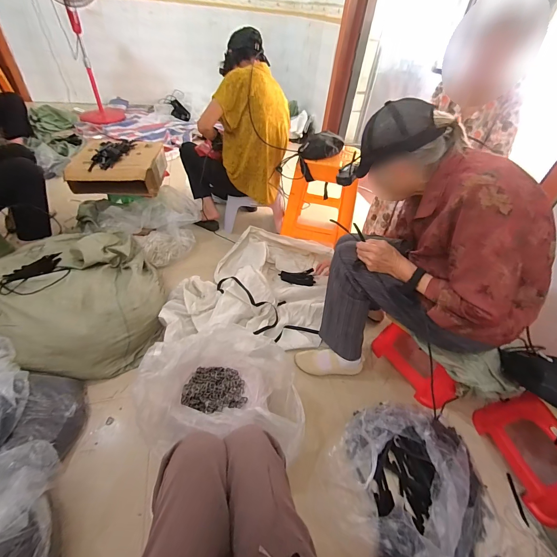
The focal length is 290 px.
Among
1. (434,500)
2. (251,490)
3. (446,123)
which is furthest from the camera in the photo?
(434,500)

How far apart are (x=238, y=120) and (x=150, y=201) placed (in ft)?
2.173

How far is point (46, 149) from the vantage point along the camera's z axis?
6.847ft

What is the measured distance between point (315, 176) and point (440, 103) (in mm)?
578

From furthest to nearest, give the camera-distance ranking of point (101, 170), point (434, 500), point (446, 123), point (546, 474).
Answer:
point (101, 170) → point (546, 474) → point (434, 500) → point (446, 123)

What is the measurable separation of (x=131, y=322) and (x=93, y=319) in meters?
0.118

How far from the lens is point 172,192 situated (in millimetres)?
1608

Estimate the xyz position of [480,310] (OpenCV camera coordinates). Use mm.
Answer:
(441, 69, 626)

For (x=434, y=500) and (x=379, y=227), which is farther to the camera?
(x=379, y=227)

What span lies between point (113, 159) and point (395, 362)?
159.0 centimetres

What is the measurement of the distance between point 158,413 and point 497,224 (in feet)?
2.839

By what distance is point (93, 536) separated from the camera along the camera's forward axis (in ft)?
2.328

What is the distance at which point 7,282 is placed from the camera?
1.004 m

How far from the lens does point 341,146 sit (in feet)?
4.544

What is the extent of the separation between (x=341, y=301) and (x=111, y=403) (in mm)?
804

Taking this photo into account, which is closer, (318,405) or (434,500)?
(434,500)

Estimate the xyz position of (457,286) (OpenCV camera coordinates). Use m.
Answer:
(0.416, 0.019, 0.666)

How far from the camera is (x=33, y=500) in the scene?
61.1 centimetres

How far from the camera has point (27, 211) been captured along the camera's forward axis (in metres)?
1.434

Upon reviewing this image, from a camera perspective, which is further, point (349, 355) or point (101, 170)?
point (101, 170)

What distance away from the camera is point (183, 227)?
1552 millimetres

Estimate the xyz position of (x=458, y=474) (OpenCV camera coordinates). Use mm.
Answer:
(491, 535, 789)

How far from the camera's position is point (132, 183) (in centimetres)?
139.1
